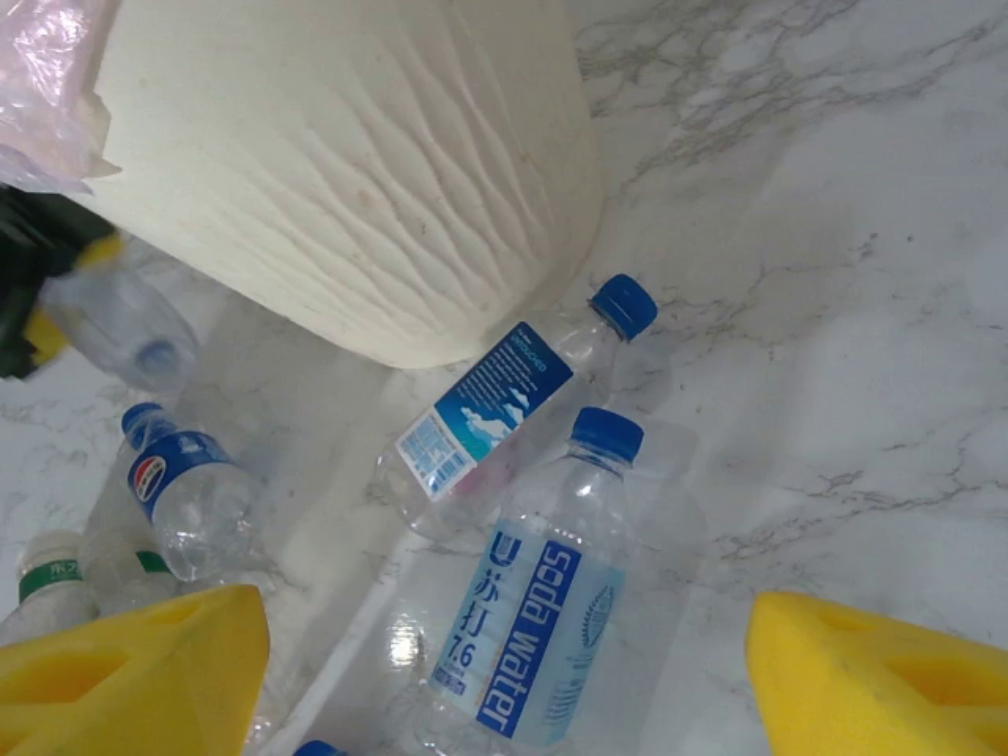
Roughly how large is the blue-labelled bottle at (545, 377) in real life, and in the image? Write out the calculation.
Actual size ≈ 16.1 cm
Endpoints: (401, 515), (641, 287)
Size in the image = √((641 - 401)² + (515 - 287)²) = 331 px
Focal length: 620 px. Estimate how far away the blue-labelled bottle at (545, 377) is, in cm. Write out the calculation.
Depth = focal length × actual size / size in the image = 620 × 16.1 / 331 = 30.2 cm
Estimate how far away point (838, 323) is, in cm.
30.1
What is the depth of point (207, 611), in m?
0.080
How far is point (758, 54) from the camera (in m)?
0.374
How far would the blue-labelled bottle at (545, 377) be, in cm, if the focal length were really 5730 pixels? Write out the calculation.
Depth = focal length × actual size / size in the image = 5730 × 16.1 / 331 = 278.7 cm
